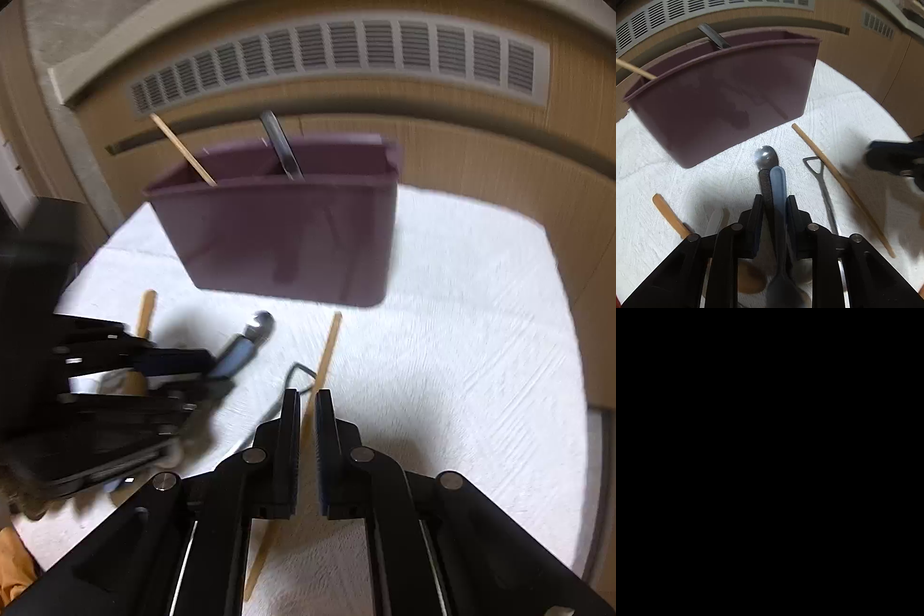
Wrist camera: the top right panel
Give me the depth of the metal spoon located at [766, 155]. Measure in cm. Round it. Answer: 16
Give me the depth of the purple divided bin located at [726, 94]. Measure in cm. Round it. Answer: 11
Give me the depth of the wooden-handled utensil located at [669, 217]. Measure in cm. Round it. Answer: 12
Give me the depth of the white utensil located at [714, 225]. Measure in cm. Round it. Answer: 12
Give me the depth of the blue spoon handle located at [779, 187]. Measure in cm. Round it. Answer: 13
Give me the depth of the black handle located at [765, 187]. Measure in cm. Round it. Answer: 13
